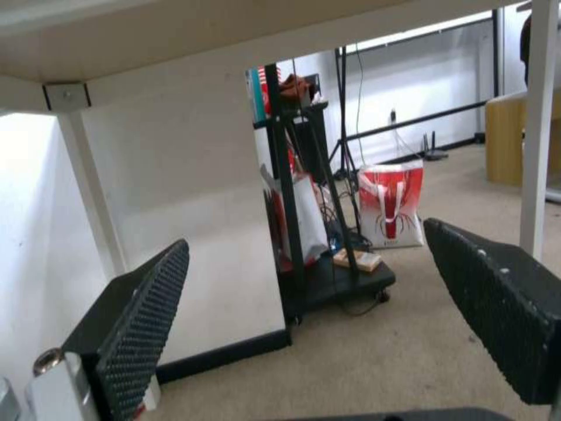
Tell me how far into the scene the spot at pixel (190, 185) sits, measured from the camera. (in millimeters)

845 mm.

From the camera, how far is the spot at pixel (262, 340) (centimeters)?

95.9 cm.

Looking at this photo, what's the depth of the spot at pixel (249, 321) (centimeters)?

94.9 cm.

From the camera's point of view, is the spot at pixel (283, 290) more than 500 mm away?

Yes.

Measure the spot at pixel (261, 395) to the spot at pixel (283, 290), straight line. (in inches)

13.8 in.

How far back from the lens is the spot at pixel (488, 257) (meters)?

0.083 m.

